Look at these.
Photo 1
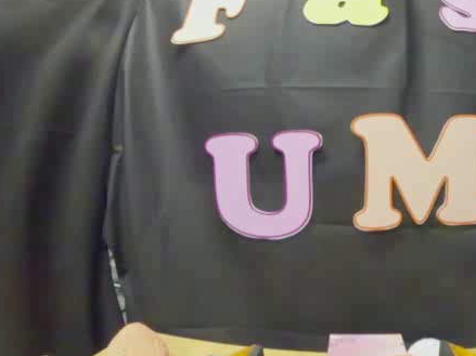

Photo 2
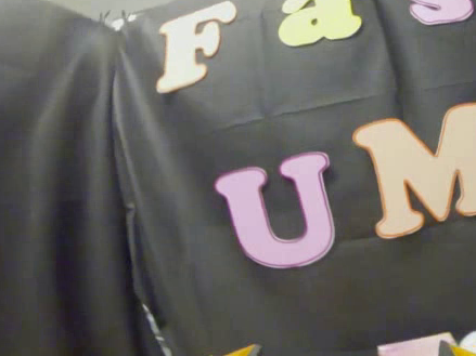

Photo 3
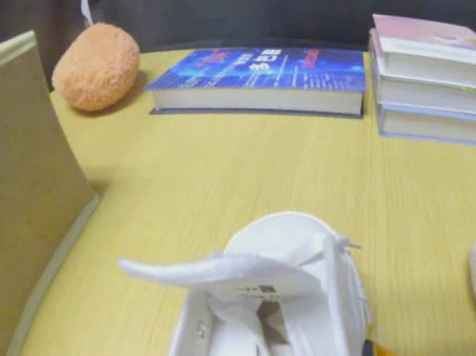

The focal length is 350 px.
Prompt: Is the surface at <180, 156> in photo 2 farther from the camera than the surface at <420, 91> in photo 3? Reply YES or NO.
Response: YES

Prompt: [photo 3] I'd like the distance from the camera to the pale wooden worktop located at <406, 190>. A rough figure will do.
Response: 275 mm

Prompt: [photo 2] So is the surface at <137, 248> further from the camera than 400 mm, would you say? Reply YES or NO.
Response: YES

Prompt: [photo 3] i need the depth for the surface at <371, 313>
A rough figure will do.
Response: 182 mm

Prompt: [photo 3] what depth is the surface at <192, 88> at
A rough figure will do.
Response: 410 mm

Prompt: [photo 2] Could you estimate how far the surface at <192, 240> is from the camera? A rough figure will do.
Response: 973 mm

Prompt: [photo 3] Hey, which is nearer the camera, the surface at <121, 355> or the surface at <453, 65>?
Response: the surface at <121, 355>

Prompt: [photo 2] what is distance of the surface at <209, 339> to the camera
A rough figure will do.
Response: 926 mm

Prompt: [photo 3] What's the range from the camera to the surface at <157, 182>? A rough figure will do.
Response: 324 mm

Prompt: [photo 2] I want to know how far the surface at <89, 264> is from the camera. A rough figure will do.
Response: 909 mm

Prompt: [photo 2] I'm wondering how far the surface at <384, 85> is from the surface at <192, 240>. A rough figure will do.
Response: 693 mm

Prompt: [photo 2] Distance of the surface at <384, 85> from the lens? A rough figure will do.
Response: 825 mm

